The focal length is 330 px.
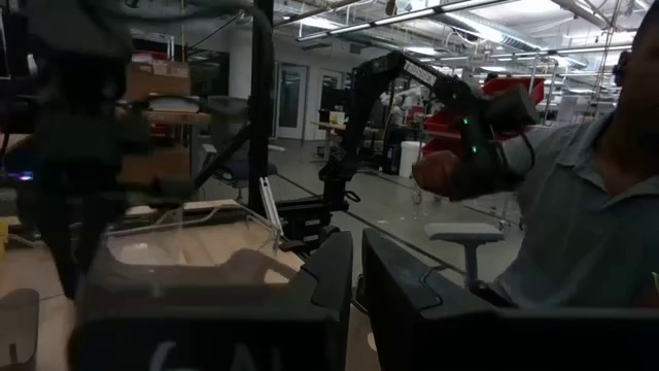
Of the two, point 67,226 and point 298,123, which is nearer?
point 67,226

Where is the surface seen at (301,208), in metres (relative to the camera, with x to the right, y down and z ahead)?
(-0.084, 0.054, 0.912)

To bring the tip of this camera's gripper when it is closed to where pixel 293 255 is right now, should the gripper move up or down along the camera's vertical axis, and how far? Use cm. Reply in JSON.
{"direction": "down", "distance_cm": 11.3}

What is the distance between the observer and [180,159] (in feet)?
8.72

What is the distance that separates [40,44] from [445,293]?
29.8 cm

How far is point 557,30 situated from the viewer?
471.1 centimetres

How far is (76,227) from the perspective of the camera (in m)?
0.26

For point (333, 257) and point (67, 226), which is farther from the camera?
point (67, 226)

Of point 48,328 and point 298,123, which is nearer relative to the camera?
point 48,328

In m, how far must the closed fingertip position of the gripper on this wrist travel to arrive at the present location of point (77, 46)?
0.25

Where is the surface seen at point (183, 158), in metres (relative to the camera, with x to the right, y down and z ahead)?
(-1.188, -0.247, 2.667)

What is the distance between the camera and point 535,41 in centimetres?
486.0

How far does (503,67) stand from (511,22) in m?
0.62

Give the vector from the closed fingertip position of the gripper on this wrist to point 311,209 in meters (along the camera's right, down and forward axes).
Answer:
(-0.067, 0.039, 0.823)

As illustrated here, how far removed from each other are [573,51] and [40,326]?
5987 mm

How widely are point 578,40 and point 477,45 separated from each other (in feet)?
4.32

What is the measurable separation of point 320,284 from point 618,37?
19.484ft

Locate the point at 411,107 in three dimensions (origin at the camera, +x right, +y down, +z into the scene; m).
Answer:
(1.089, -1.113, 4.562)

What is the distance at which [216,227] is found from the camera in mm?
771

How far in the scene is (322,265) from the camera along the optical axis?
7.7cm

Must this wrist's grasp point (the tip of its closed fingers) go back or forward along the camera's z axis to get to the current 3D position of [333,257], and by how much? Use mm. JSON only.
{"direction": "back", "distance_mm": 28}

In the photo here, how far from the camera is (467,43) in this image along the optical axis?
16.766 feet

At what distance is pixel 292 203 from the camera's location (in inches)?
36.54

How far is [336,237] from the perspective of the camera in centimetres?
9.7

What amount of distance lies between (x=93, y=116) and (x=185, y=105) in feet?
8.06

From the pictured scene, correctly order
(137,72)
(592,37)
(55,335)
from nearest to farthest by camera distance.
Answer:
1. (55,335)
2. (137,72)
3. (592,37)

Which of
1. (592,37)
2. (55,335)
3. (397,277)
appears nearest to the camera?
(397,277)
